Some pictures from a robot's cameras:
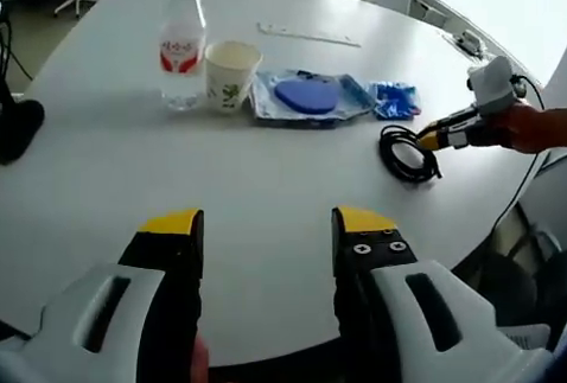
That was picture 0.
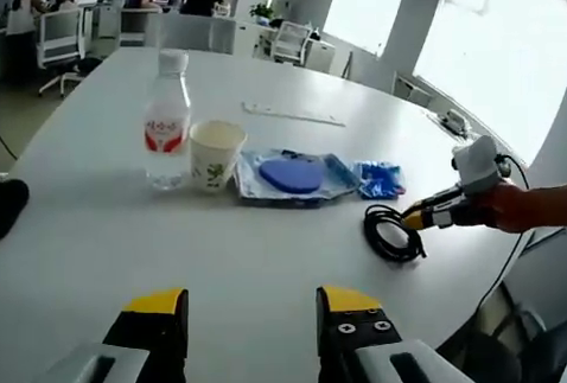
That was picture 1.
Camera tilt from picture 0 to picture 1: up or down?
up
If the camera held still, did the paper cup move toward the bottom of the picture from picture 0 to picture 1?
yes
